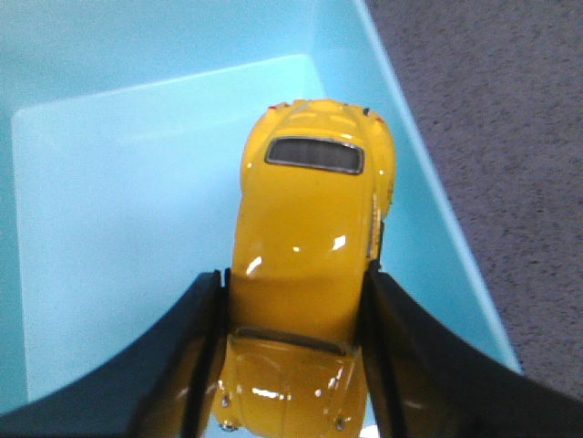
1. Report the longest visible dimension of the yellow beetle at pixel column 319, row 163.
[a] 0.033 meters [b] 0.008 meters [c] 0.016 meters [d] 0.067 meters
d
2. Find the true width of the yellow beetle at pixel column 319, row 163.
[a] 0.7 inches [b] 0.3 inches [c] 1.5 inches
c
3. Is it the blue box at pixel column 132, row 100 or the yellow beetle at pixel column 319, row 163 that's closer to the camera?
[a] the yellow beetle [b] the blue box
a
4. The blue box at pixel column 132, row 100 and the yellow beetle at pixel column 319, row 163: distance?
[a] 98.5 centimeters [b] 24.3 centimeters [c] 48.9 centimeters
b
